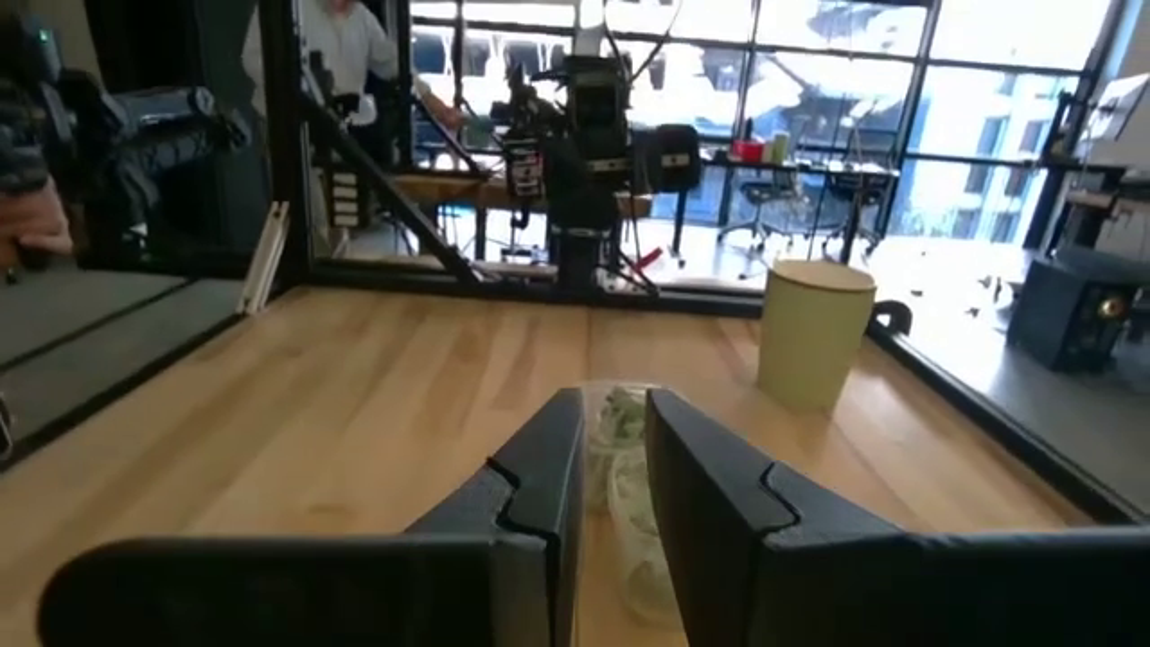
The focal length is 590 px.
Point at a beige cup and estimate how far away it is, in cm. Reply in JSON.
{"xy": [820, 293], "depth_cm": 49.9}
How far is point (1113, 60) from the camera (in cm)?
377.1
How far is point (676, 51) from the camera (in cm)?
398.9
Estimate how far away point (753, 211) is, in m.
4.227
